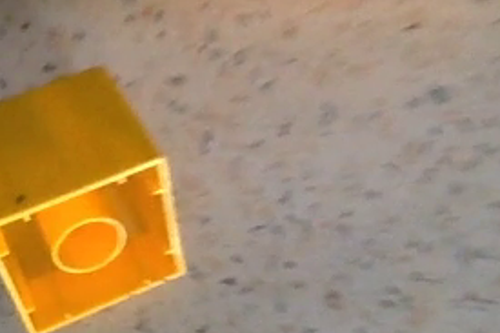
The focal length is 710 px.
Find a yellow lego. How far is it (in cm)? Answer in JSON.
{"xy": [62, 170], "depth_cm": 11.4}
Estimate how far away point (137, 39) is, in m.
0.145
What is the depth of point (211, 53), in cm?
14.8
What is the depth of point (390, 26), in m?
0.156
